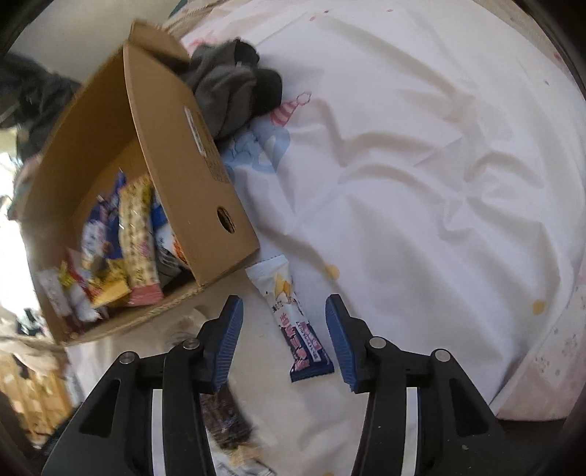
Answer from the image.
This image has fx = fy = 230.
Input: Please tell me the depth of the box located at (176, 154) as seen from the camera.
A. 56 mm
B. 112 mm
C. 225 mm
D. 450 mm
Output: B. 112 mm
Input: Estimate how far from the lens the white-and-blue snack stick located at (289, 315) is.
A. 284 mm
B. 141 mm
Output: B. 141 mm
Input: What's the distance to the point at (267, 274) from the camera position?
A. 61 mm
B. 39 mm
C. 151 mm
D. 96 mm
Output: C. 151 mm
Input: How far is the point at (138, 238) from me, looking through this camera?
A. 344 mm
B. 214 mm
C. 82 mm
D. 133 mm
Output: D. 133 mm
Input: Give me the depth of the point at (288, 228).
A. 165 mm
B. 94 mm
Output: A. 165 mm
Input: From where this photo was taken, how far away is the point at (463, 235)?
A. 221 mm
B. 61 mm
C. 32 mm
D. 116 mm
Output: D. 116 mm
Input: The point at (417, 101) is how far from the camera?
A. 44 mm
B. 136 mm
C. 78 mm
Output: B. 136 mm
